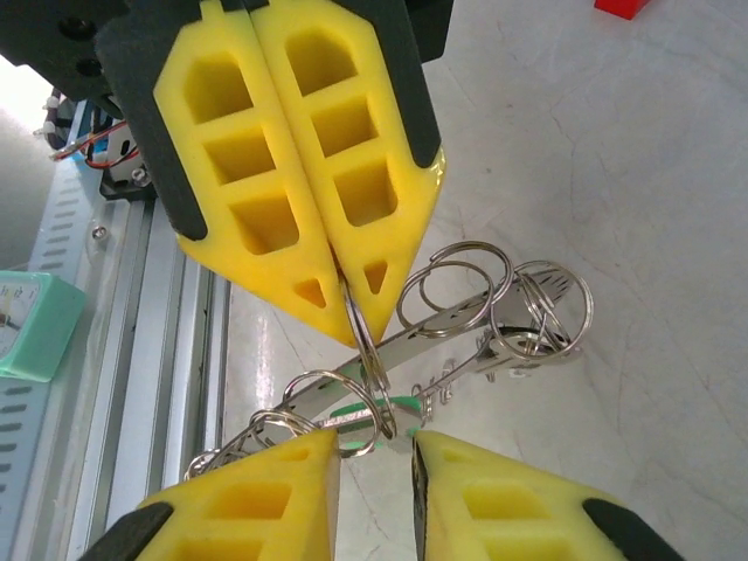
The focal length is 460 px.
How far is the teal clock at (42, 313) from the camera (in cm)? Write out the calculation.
Physical size ~ 6.3 cm
Edges: (42, 274), (42, 380)
Size in the image = 380 - 274 = 106 px
Depth = focal length * physical size / size in the image = 460 * 6.3 / 106 = 27.3 cm
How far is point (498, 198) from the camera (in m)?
0.295
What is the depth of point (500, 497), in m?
0.071
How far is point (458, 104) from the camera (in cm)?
33.5
